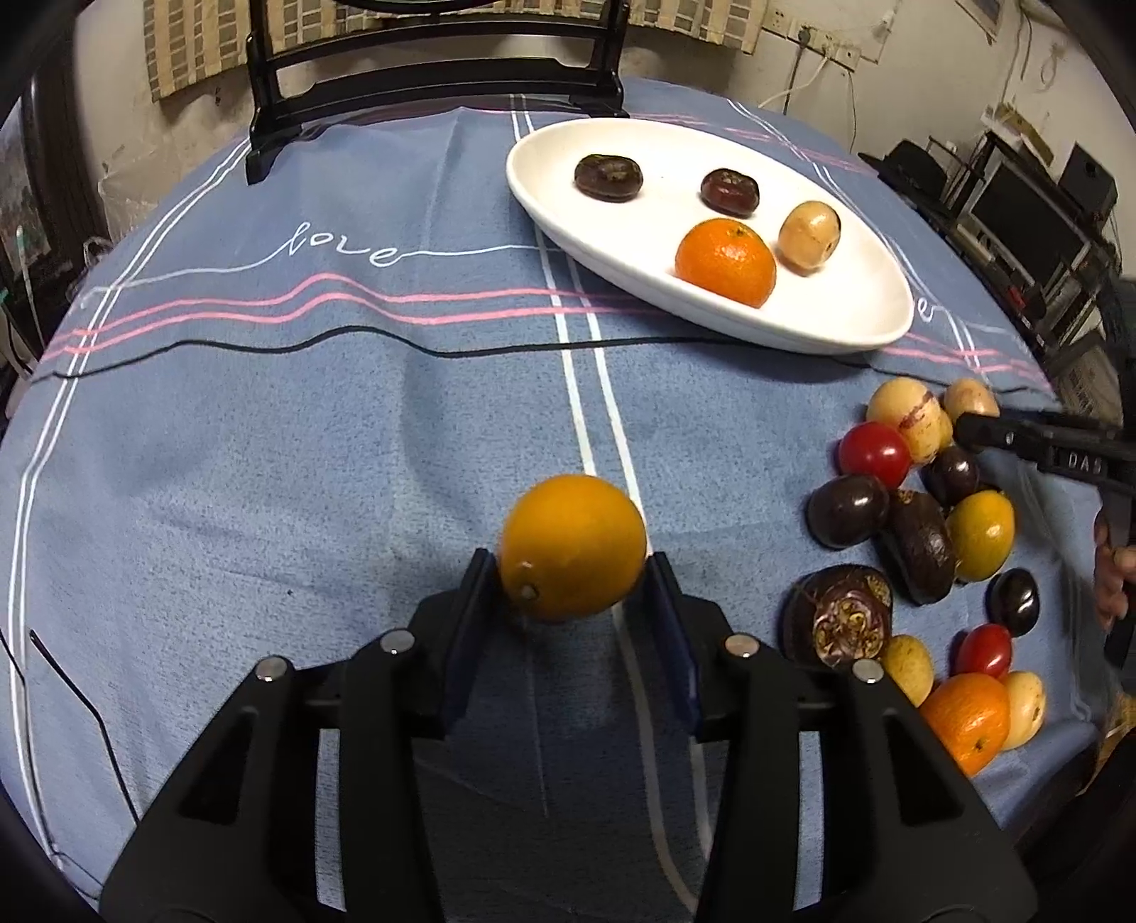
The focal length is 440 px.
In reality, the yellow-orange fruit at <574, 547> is 3.7 cm wide.
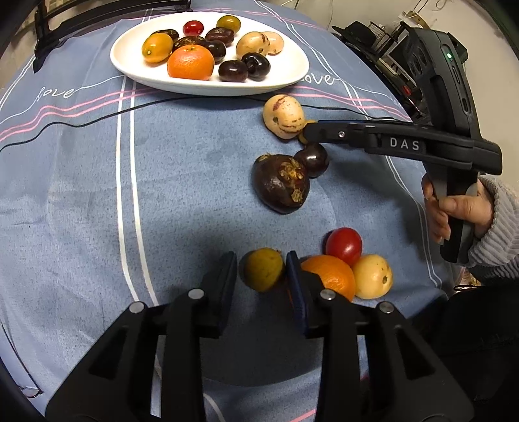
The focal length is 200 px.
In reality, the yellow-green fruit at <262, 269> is 2.3 cm wide.
